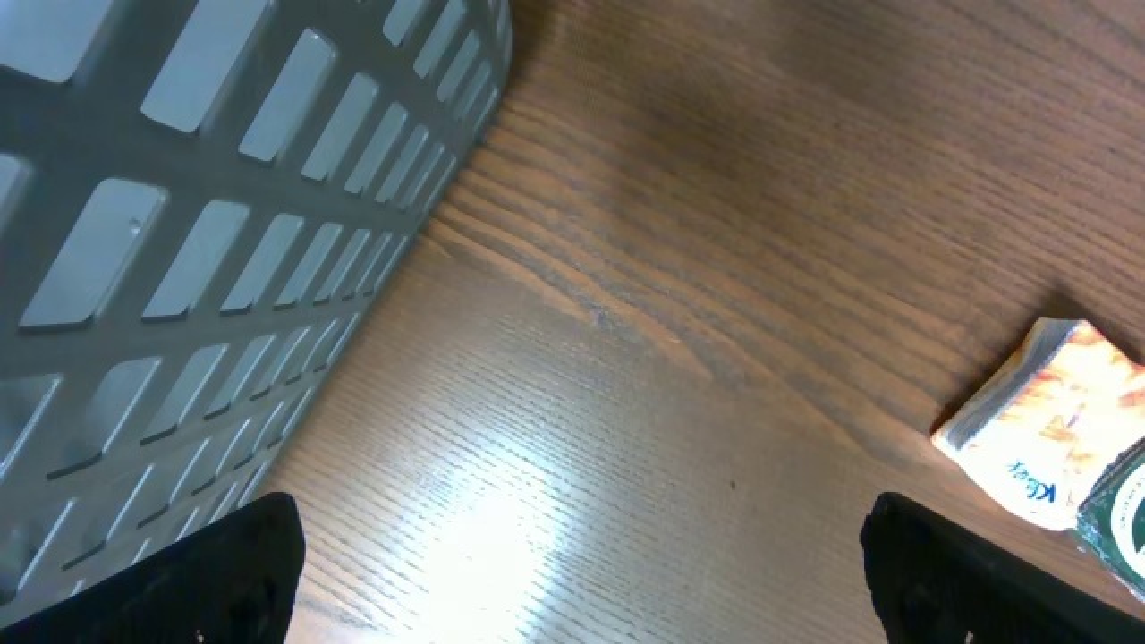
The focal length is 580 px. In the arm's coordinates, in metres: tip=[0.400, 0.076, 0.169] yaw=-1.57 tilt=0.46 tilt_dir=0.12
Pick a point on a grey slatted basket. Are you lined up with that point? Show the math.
Grey slatted basket: pixel (240, 135)
Going straight down, the gripper lands at: (598, 394)
Offset right in the image ≈ -0.068 m
Offset up in the image ≈ 0.071 m
Image right, in the arm's axes = (cos(yaw), sin(yaw)) = (cos(-1.57), sin(-1.57)) = (0.001, -1.000)
Image up, in the arm's axes = (-sin(yaw), cos(yaw)) = (1.000, 0.001)
Move = offset right * image right + offset up * image up = -0.068 * (0.001, -1.000) + 0.071 * (1.000, 0.001) = (0.071, 0.068) m
New position = tip + move = (0.400, 0.076) + (0.071, 0.068) = (0.471, 0.144) m
Length of the move = sqrt(0.071^2 + 0.068^2) = 0.098 m
Lined up (within 0.02 m)? 0.098 >= 0.02, so no
